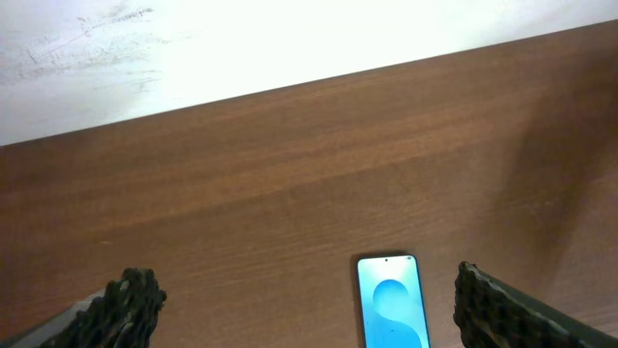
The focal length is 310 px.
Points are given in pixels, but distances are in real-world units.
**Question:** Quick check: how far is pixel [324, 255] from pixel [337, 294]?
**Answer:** approx. 4.8 centimetres

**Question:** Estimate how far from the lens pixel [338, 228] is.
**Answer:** approx. 40.3 centimetres

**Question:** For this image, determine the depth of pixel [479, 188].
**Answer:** approx. 42.3 centimetres

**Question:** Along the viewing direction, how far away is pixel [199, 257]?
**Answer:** approx. 38.8 centimetres

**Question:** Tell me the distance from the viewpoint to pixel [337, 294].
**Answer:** approx. 38.0 centimetres

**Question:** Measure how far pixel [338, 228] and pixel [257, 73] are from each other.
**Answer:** approx. 22.9 centimetres

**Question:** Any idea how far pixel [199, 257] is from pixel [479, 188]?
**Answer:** approx. 37.8 centimetres

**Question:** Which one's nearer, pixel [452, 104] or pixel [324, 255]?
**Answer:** pixel [324, 255]

